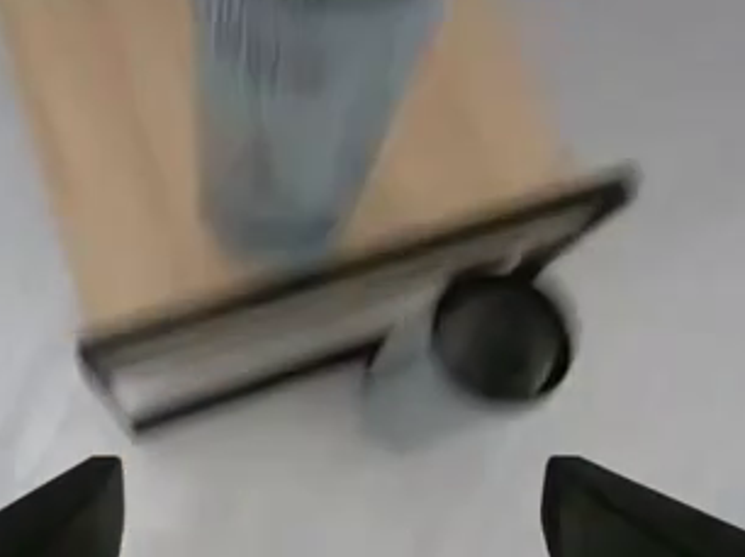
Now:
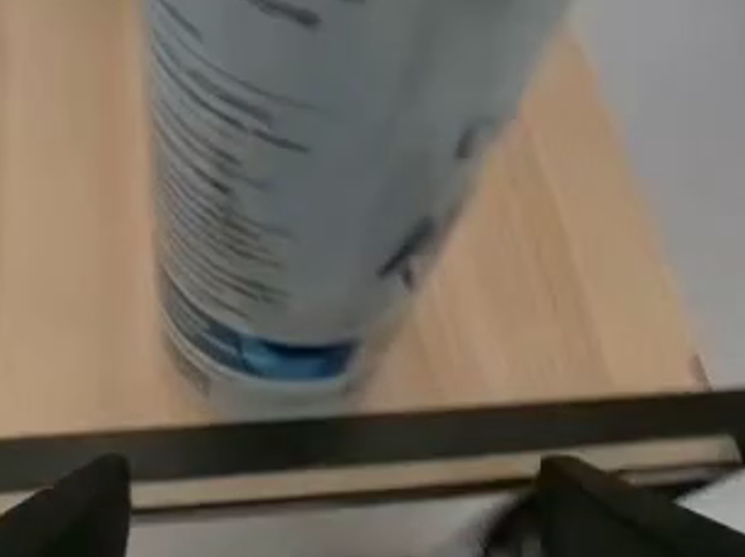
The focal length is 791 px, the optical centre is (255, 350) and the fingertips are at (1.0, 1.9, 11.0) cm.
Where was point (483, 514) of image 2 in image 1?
[434, 290]
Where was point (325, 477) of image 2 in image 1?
[325, 292]
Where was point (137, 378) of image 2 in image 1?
[192, 248]
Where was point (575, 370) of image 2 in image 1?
[478, 181]
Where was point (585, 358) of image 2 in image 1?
[483, 173]
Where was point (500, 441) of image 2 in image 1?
[435, 240]
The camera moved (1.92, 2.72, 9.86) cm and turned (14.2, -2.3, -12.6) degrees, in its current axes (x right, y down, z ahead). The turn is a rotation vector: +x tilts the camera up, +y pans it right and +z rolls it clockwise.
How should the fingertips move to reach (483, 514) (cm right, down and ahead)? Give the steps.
Match in image 1: (434, 290)
Lens distortion: small
With the camera's turn undone = (434, 290) rotated by (-14.2, 2.3, 12.6) degrees = (458, 532)
Parallax in x = 458 - 483 = -25 px
Pixels from centre = 458 - 255 = 203 px
Depth = (focal length · move right - pixels from centre · move ahead) / parallax = (791 · 1.92 - 203 · 9.86) / (-25) = (1518.72 - 2001.58) / (-25) = -482.86 / (-25) = 19.3 cm
Right of the camera = (x - centre x) · depth / focal length = (483 - 255) · 19.3 / 791 = 5.6 cm
Down from the camera = (y - centre y) · depth / focal length = (514 - 350) · 19.3 / 791 = 4.0 cm
Offset = (right, down, depth) - fingertips = (5.6, 4.0, 19.3) - (1.0, 1.9, 11.0) = (4.6, 2.1, 8.3) cm
Would the fingertips close on that exact spot? no
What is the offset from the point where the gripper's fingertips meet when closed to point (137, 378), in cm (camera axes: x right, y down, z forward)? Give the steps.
Match in image 1: (192, 248)
Lens distortion: small
With the camera's turn undone = (192, 248) rotated by (-14.2, 2.3, 12.6) degrees = (226, 436)
Parallax in x = 226 - 137 = 89 px
Pixels from centre = 226 - 255 = -29 px
Depth = (focal length · move right - pixels from centre · move ahead) / parallax = (791 · 1.92 - (-29) · 9.86) / 89 = (1518.72 - (-285.94)) / 89 = 1804.66 / 89 = 20.3 cm
Right of the camera = (x - centre x) · depth / focal length = (137 - 255) · 20.3 / 791 = -3.0 cm
Down from the camera = (y - centre y) · depth / focal length = (378 - 350) · 20.3 / 791 = 0.7 cm
Offset = (right, down, depth) - fingertips = (-3.0, 0.7, 20.3) - (1.0, 1.9, 11.0) = (-4.0, -1.2, 9.3) cm
Would the fingertips close on that exact spot? no
